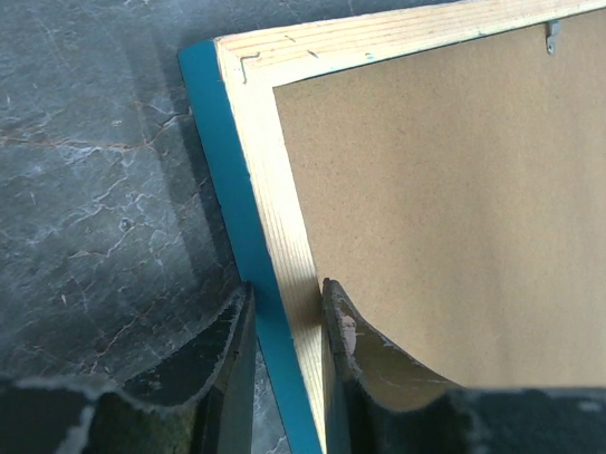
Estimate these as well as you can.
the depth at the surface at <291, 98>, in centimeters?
14.6cm
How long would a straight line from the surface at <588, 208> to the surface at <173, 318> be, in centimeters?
28.1cm
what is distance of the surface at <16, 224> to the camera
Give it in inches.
4.3in
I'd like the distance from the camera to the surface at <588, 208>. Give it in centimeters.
30.9cm
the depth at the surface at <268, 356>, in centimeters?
15.4cm
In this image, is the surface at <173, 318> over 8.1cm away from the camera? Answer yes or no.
Yes
